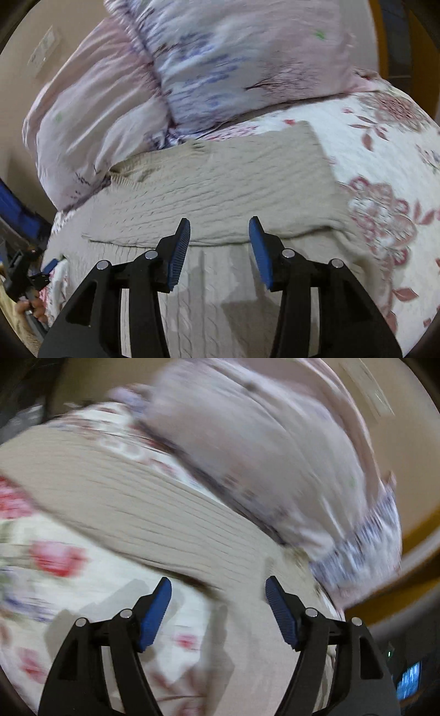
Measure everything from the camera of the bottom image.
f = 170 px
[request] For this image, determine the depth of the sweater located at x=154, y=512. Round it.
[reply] 17 centimetres
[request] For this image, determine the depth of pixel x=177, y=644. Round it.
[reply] 12 centimetres
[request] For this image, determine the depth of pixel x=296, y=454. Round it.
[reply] 21 centimetres
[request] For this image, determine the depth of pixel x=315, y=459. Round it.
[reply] 21 centimetres
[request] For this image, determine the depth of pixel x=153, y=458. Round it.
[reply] 21 centimetres
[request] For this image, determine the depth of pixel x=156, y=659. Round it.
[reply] 10 centimetres
